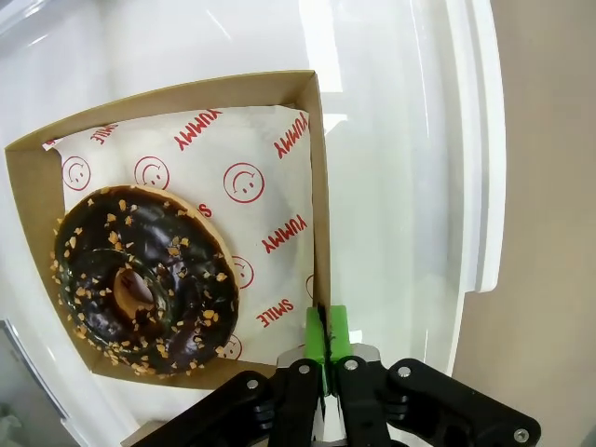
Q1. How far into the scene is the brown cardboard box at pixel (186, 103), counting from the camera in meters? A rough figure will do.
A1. Approximately 0.13 meters.

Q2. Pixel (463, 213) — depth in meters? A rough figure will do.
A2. Approximately 0.15 meters.

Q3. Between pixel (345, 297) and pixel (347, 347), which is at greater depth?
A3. Pixel (345, 297).

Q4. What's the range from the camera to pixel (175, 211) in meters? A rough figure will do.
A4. Approximately 0.14 meters.

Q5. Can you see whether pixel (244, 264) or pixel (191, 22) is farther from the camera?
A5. Pixel (244, 264).

